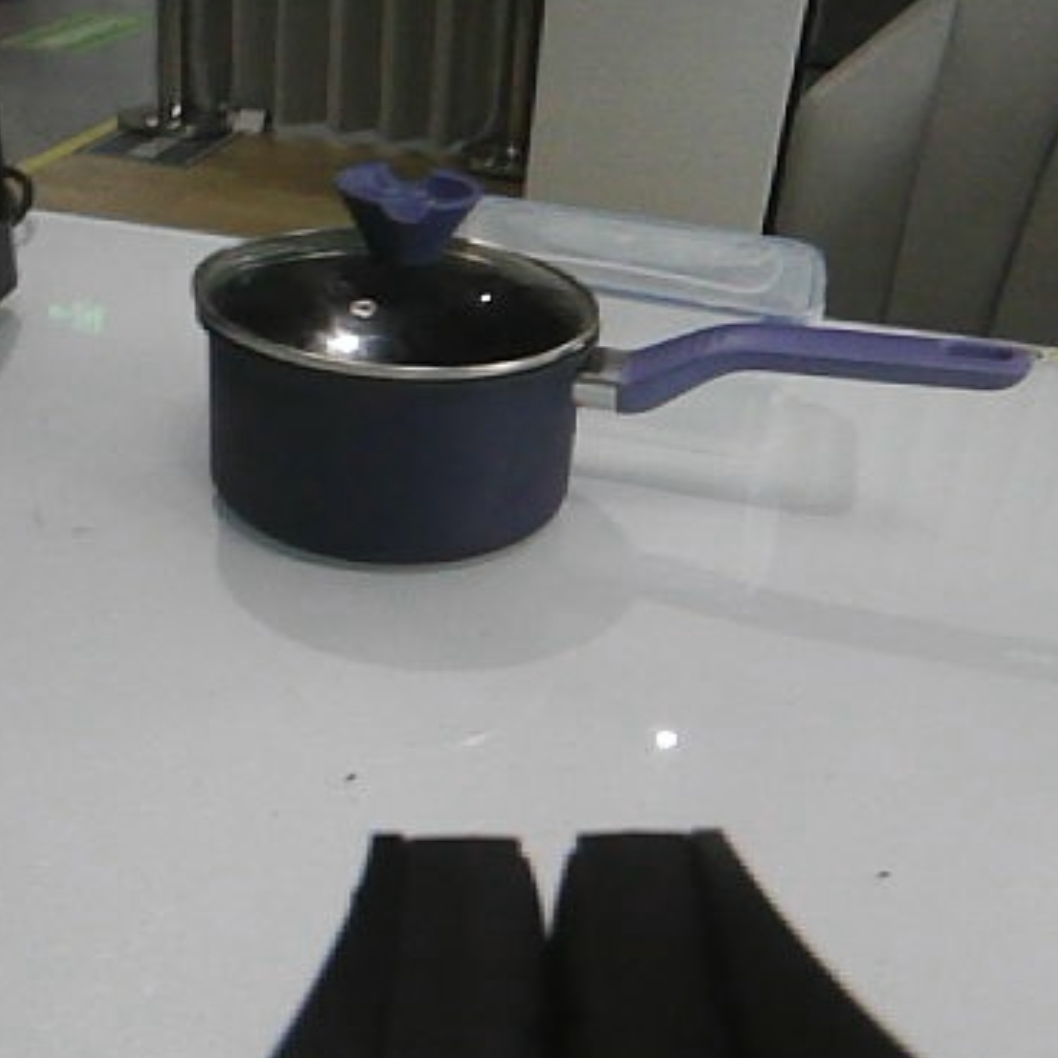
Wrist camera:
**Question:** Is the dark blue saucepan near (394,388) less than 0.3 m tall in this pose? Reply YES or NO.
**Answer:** YES

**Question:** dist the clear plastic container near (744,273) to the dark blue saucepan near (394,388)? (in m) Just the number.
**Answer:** 0.267

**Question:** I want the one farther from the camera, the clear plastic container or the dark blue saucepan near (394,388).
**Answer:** clear plastic container

